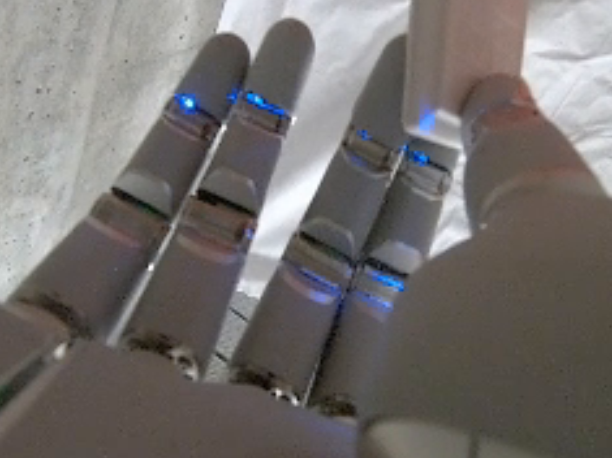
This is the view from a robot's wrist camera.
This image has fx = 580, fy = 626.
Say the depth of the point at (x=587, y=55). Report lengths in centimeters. approx. 73.7 cm
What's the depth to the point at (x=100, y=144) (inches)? approx. 36.2 in
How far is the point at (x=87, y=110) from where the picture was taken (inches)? approx. 33.0 in
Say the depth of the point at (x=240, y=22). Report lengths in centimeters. approx. 90.4 cm
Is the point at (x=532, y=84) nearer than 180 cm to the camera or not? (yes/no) yes
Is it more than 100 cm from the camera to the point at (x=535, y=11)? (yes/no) no
